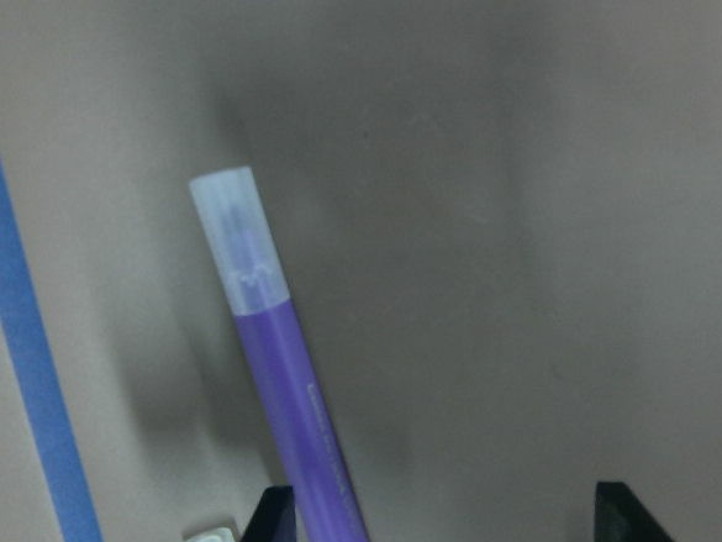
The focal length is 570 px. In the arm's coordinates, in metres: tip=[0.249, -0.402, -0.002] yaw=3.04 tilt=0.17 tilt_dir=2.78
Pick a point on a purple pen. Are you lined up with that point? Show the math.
Purple pen: pixel (226, 194)
Going straight down, the gripper lands at: (433, 484)
Gap right in the picture ≈ -0.054 m
Gap up in the picture ≈ 0.087 m
Picture right, in the arm's axes = (cos(yaw), sin(yaw)) = (cos(3.04), sin(3.04)) = (-0.995, 0.101)
Picture up, in the arm's axes = (-sin(yaw), cos(yaw)) = (-0.101, -0.995)
Move = gap right × picture right + gap up × picture up = -0.054 × (-0.995, 0.101) + 0.087 × (-0.101, -0.995) = (0.045, -0.092) m
Goal = tip + move = (0.249, -0.402) + (0.045, -0.092) = (0.294, -0.494) m
Distance to move = √(0.045² + (-0.092)²) = 0.102 m
Lined up (within 0.02 m)? 0.102 ≥ 0.02, so no
